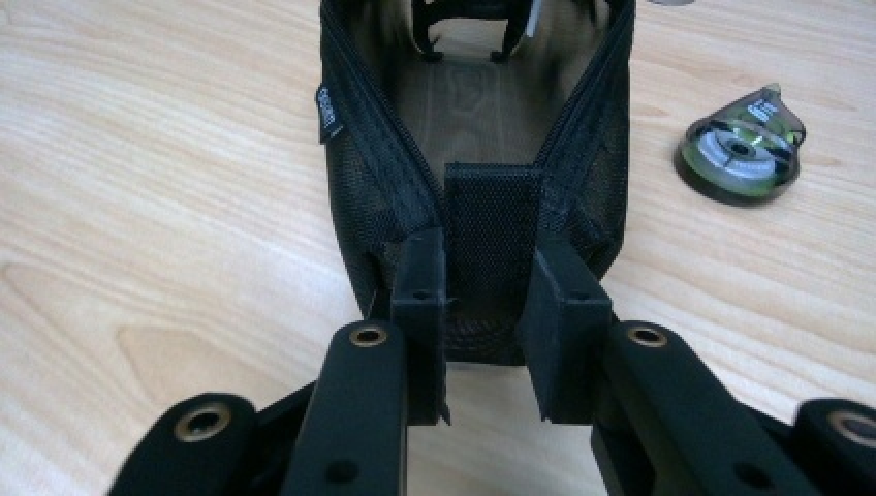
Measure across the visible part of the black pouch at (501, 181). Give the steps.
Real span ≈ 7.5 cm
Edge pixels: (331, 181), (627, 181)
Span in the image = 627 - 331 = 296 px
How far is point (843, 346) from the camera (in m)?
0.16
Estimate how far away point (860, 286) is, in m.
0.17
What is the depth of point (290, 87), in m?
0.24
